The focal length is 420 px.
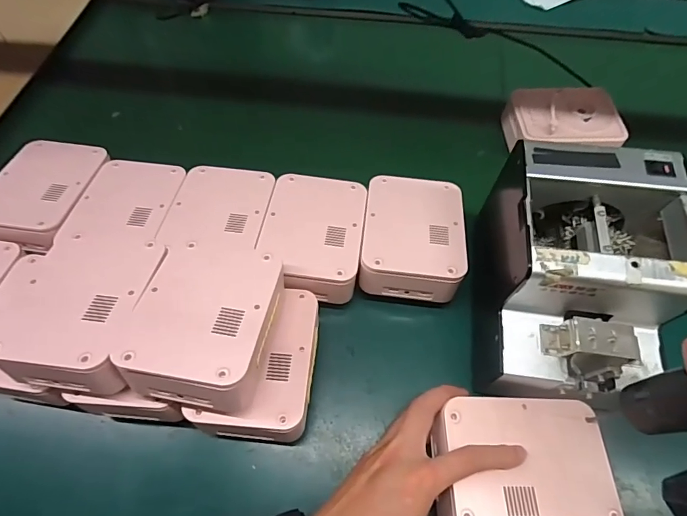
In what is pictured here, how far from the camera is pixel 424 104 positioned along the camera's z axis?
668 millimetres

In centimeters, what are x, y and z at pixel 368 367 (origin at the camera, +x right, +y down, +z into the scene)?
(2.4, 10.7, 41.3)

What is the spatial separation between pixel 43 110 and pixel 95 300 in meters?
0.44

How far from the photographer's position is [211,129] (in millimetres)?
593

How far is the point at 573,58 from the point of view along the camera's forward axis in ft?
2.25

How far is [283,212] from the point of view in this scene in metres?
0.43

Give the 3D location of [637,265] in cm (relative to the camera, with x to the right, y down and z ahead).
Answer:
(20.1, 0.5, 29.6)

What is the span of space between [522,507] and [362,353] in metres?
0.18

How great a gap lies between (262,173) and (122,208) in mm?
147

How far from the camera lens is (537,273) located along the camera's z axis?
29.7 cm

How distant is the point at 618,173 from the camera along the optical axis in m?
0.33

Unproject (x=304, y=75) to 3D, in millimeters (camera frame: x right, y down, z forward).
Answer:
(-80, -366, 854)

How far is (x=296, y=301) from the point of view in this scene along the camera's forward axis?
390 mm

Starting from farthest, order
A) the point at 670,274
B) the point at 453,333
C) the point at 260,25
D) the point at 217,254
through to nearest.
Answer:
the point at 260,25
the point at 453,333
the point at 217,254
the point at 670,274

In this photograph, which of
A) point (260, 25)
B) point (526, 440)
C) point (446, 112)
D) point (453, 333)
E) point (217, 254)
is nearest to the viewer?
point (526, 440)

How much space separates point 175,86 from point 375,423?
648 millimetres

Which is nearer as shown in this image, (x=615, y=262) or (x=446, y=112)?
(x=615, y=262)

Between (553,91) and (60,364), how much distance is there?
1.962 ft

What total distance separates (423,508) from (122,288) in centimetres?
27.5

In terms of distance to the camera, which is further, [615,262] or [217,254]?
[217,254]

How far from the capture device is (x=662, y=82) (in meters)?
0.71

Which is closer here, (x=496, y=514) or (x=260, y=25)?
(x=496, y=514)

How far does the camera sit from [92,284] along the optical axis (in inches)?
13.13
